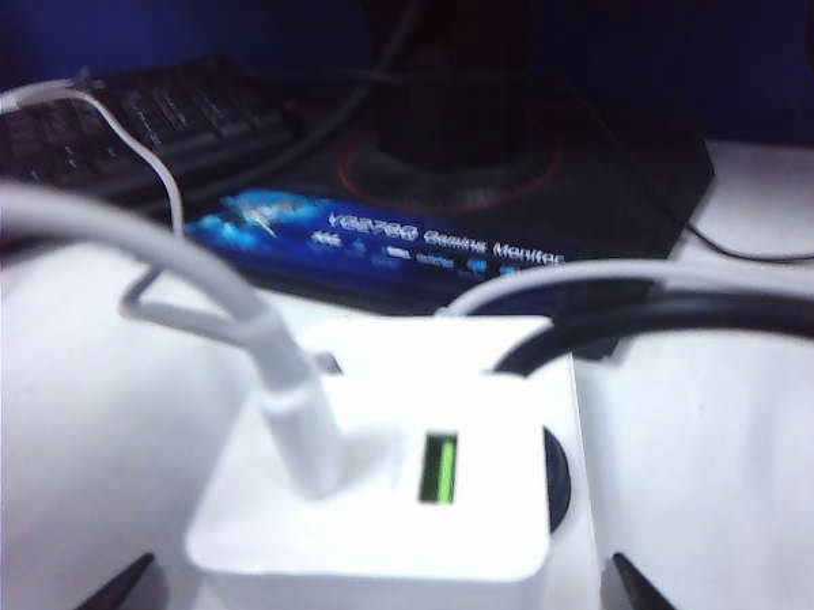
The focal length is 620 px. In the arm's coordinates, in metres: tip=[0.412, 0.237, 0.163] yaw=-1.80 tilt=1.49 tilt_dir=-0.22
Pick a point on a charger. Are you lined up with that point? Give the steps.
Charger: pixel (387, 496)
Spot straight below the gripper: (384, 564)
Gap right in the picture ≈ 0.005 m
Gap up in the picture ≈ -0.006 m, after correcting for the viewing angle (in raw pixels, the point is above the landing spot)
Picture right, in the arm's axes = (cos(yaw), sin(yaw)) = (cos(-1.80), sin(-1.80)) = (-0.227, -0.974)
Picture up, in the arm's axes = (-sin(yaw), cos(yaw)) = (0.974, -0.227)
Move = gap right * picture right + gap up * picture up = 0.005 * (-0.227, -0.974) + (-0.006) * (0.974, -0.227) = (-0.007, -0.004) m
Goal = tip + move = (0.412, 0.237) + (-0.007, -0.004) = (0.405, 0.233) m
Length of the move = sqrt((-0.007)^2 + (-0.004)^2) = 0.008 m
Lined up (within 0.02 m)? 0.008 < 0.02, so yes
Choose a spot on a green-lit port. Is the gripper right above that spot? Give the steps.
Green-lit port: pixel (438, 468)
Spot straight below the gripper: (384, 564)
Gap right in the picture ≈ 0.011 m
Gap up in the picture ≈ -0.002 m
Picture right, in the arm's axes = (cos(yaw), sin(yaw)) = (cos(-1.80), sin(-1.80)) = (-0.227, -0.974)
Picture up, in the arm's axes = (-sin(yaw), cos(yaw)) = (0.974, -0.227)
Move = gap right * picture right + gap up * picture up = 0.011 * (-0.227, -0.974) + (-0.002) * (0.974, -0.227) = (-0.004, -0.010) m
Goal = tip + move = (0.412, 0.237) + (-0.004, -0.010) = (0.408, 0.227) m
Length of the move = sqrt((-0.004)^2 + (-0.010)^2) = 0.011 m
Lined up (within 0.02 m)? 0.011 < 0.02, so yes
